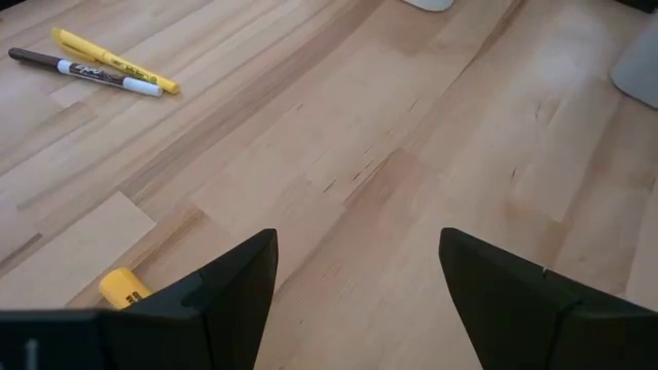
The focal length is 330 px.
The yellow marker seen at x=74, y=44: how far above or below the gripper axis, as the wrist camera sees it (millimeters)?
75 millimeters up
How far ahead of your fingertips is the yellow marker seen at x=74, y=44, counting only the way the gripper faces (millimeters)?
~221 millimeters
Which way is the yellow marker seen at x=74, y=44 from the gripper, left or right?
left
